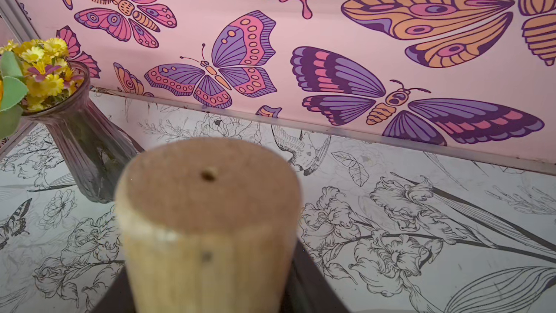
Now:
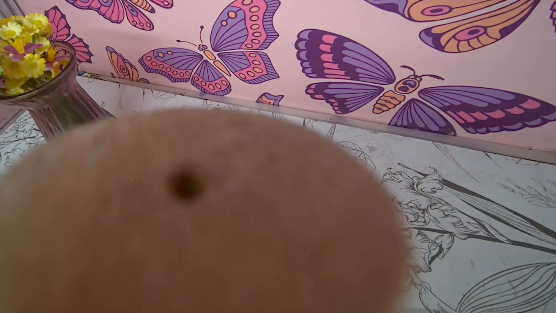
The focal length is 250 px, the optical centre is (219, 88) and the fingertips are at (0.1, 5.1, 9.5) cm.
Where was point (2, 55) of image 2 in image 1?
[26, 76]
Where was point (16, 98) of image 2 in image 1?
[37, 114]
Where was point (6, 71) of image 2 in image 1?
[30, 91]
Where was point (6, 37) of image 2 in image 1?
[30, 60]
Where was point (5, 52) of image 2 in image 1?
[29, 73]
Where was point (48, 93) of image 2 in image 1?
[65, 109]
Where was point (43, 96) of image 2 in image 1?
[60, 112]
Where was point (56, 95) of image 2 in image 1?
[72, 111]
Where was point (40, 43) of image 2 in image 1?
[59, 65]
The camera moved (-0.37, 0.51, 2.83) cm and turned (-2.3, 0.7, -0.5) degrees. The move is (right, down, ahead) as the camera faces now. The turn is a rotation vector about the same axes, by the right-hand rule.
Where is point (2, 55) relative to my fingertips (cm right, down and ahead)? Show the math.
Match in image 1: (26, 76)
Lens distortion: small
Without the rotation = (26, 76) rotated by (2.3, -0.7, 0.5) degrees = (21, 64)
Disparity in x = 21 − 2 = 19 px
Pixels from centre = 21 − 219 = -198 px
Depth = (focal length × move right − pixels from centre × move ahead) ÷ disparity = (250 × (-0.37) − (-198) × 2.83) ÷ 19 = (-92.5 − (-560.34)) ÷ 19 = 467.84 ÷ 19 = 24.6 cm
Right of the camera ≈ -21.4 cm
Down from the camera ≈ -2.9 cm
Offset = (right, down, depth) − fingertips = (-21.4, -2.9, 24.6) − (0.1, 5.1, 9.5) = (-21.5, -8.0, 15.1) cm
Between the fingers? no
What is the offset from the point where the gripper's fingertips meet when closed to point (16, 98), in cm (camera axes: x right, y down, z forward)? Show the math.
Match in image 1: (37, 114)
Lens distortion: small
Without the rotation = (37, 114) rotated by (2.3, -0.7, 0.5) degrees = (33, 102)
Disparity in x = 33 − 16 = 17 px
Pixels from centre = 33 − 219 = -186 px
Depth = (focal length × move right − pixels from centre × move ahead) ÷ disparity = (250 × (-0.37) − (-186) × 2.83) ÷ 17 = (-92.5 − (-526.38)) ÷ 17 = 433.88 ÷ 17 = 25.5 cm
Right of the camera = (x − centre x) × depth ÷ focal length = (16 − 219) × 25.5 ÷ 250 = -20.7 cm
Down from the camera = (y − centre y) × depth ÷ focal length = (98 − 88) × 25.5 ÷ 250 = 1.0 cm
Offset = (right, down, depth) − fingertips = (-20.7, 1.0, 25.5) − (0.1, 5.1, 9.5) = (-20.8, -4.1, 16.0) cm
Between the fingers? no
